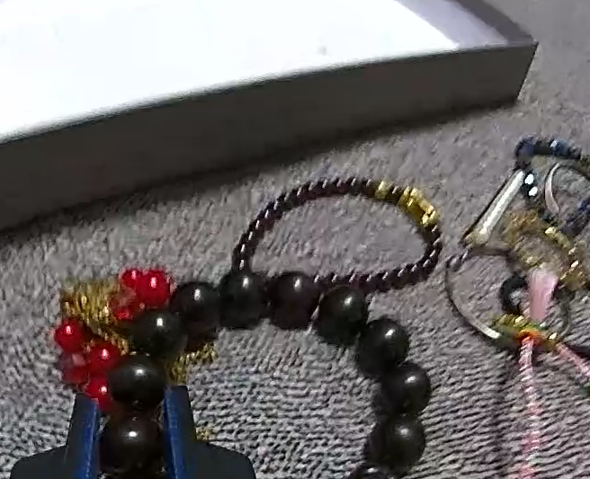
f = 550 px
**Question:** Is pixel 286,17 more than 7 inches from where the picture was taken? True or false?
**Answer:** True

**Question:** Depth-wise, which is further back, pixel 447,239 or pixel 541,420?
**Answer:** pixel 447,239

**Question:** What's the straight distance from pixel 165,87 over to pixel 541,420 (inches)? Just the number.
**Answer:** 7.5

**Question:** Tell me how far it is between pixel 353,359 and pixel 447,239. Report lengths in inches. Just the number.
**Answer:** 2.6

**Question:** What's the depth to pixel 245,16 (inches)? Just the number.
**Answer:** 11.2

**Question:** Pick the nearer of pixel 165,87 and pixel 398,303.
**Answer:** pixel 398,303

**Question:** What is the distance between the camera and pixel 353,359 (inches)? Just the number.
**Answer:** 6.1

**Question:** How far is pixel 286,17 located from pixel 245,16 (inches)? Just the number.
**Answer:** 0.9

